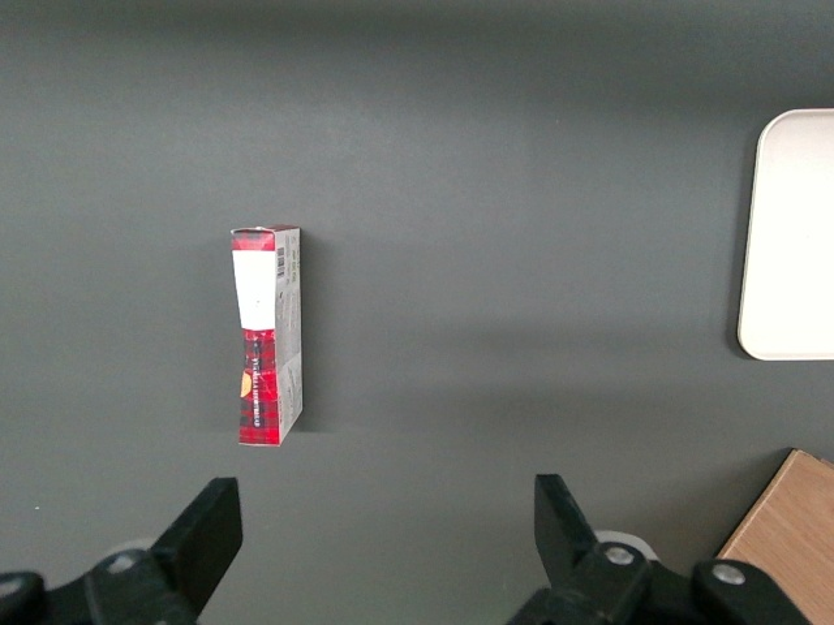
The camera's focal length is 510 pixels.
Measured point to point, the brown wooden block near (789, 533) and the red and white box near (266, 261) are 60 centimetres apart.
